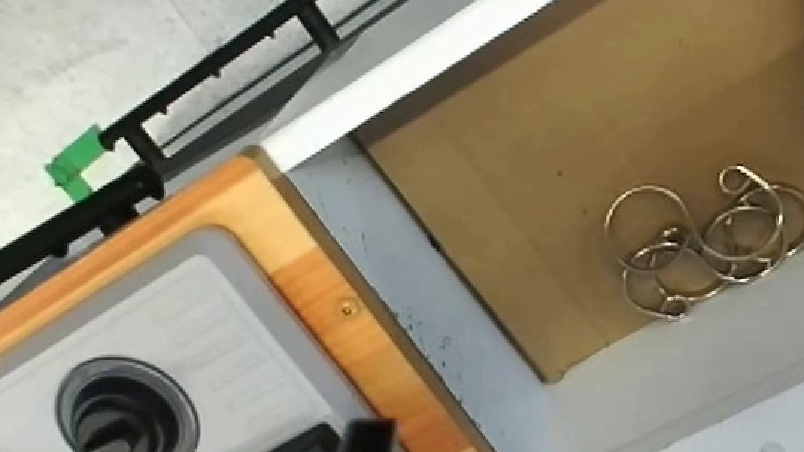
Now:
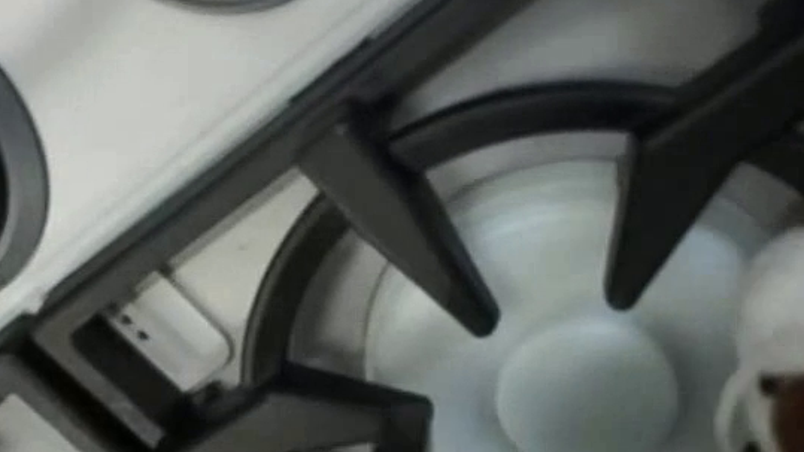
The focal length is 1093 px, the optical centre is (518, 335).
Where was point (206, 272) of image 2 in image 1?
out of view
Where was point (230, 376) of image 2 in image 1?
out of view
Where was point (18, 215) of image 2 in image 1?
out of view
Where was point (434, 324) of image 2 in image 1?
out of view
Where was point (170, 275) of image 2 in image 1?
out of view
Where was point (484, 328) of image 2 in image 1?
out of view
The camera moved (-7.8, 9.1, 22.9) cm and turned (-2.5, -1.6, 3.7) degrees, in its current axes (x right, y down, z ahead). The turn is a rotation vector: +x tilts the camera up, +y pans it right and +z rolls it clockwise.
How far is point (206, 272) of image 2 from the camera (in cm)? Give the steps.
Match in image 1: out of view, so can't triangulate
Estimated depth ≈ 19.1 cm
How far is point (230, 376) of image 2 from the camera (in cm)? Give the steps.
Match in image 1: out of view, so can't triangulate
Estimated depth ≈ 20.2 cm
